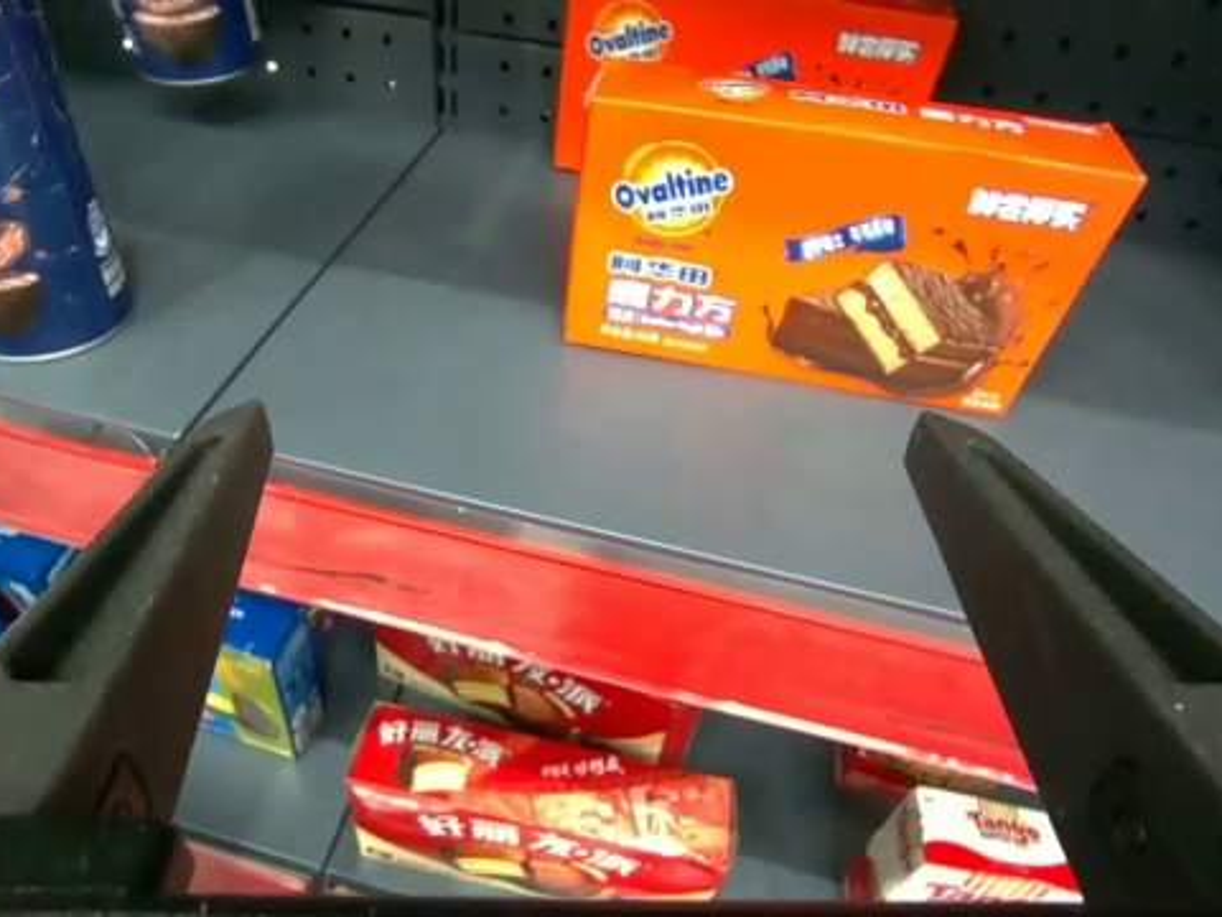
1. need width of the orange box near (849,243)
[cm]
10.0 centimetres, roughly.
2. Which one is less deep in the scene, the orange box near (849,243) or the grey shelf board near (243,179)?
Closer: the orange box
